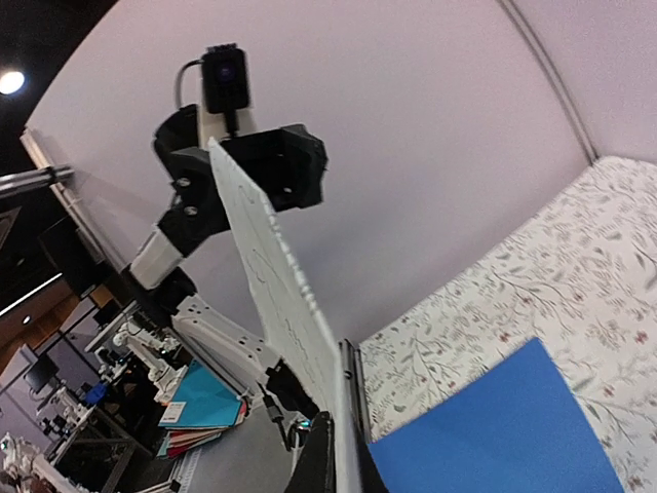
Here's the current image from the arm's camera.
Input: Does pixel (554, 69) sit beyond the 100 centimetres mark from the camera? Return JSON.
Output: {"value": false}
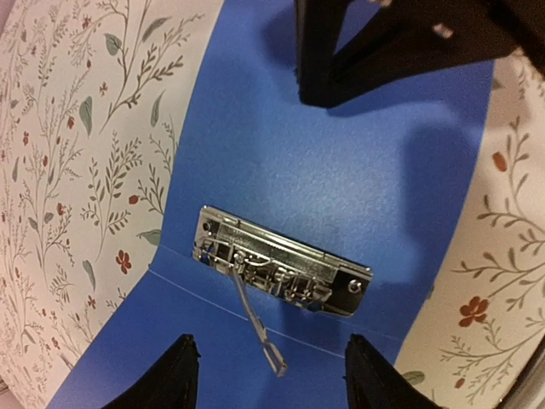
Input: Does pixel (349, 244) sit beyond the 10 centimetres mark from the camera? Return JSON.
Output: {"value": true}
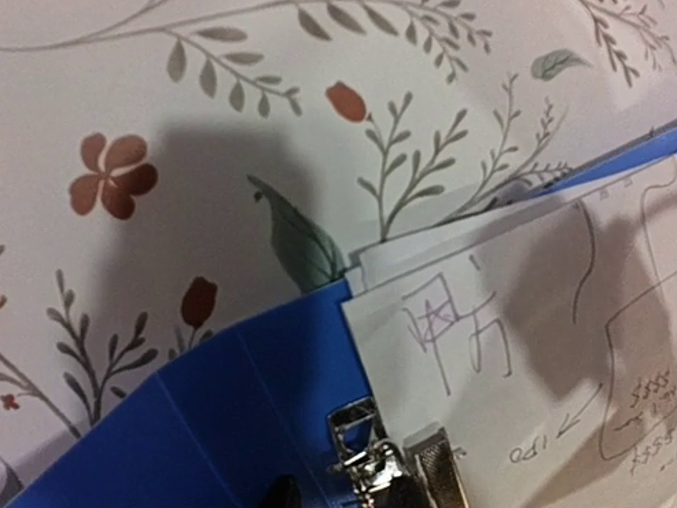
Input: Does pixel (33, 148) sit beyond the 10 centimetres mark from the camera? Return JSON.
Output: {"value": false}
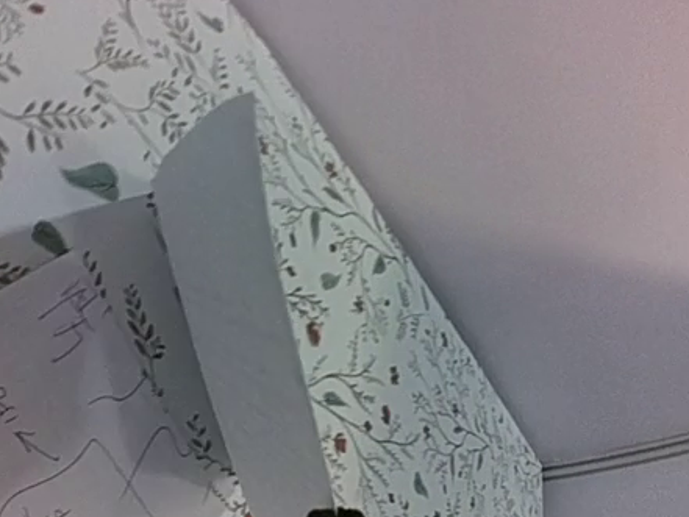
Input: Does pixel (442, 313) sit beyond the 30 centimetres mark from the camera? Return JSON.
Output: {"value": true}
